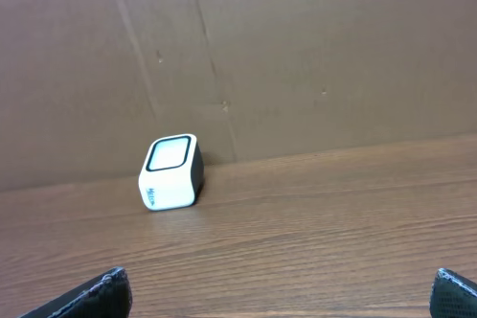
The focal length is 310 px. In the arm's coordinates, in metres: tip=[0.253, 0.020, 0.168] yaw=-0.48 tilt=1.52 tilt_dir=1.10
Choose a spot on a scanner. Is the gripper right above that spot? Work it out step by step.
Scanner: pixel (170, 172)
Going straight down, the gripper lands: below the picture
Error right in the picture ≈ -0.206 m
Error up in the picture ≈ 0.378 m
Picture right, in the arm's axes = (cos(yaw), sin(yaw)) = (cos(-0.48), sin(-0.48)) = (0.887, -0.462)
Picture up, in the arm's axes = (-sin(yaw), cos(yaw)) = (0.462, 0.887)
Move = error right * picture right + error up * picture up = -0.206 * (0.887, -0.462) + 0.378 * (0.462, 0.887) = (-0.008, 0.430) m
Goal = tip + move = (0.253, 0.020) + (-0.008, 0.430) = (0.245, 0.450) m
Length of the move = sqrt((-0.008)^2 + 0.430^2) = 0.430 m
Lined up (within 0.02 m)? 0.430 >= 0.02, so no
